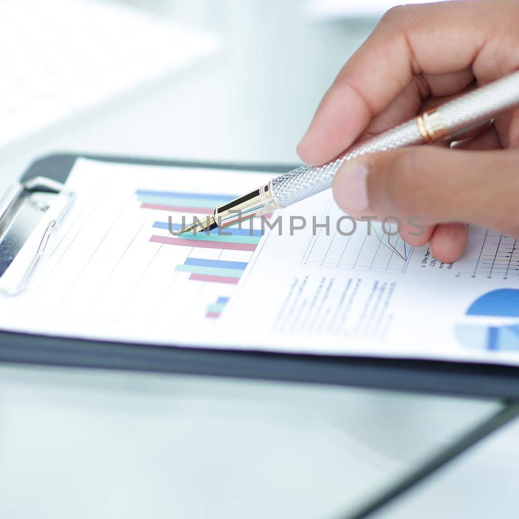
range to the white paper document = 0.432 m
closest between the silver pen and the spot at column 285, row 91 = the silver pen
farther target (the textured pen grip, the spot at column 250, row 100) = the spot at column 250, row 100
the metal clip on clipboard at column 8, row 237 camera distance = 0.458 m
depth of the spot at column 260, row 152 = 0.567 m
the spot at column 303, row 320 depth value = 0.408 m
